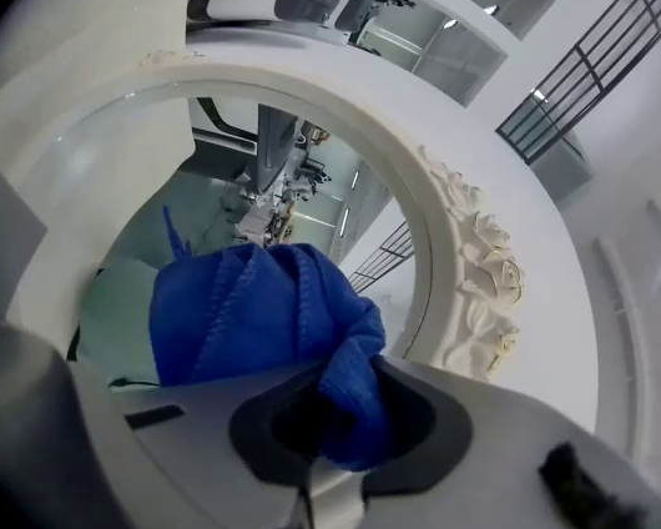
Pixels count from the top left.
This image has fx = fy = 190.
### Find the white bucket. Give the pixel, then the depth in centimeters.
I can't spot any white bucket.

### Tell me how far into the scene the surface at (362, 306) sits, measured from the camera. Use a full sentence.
The surface at (362, 306) has a depth from the camera of 10.6 centimeters.

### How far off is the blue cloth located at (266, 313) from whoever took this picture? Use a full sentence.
The blue cloth located at (266, 313) is at a depth of 9.6 centimeters.

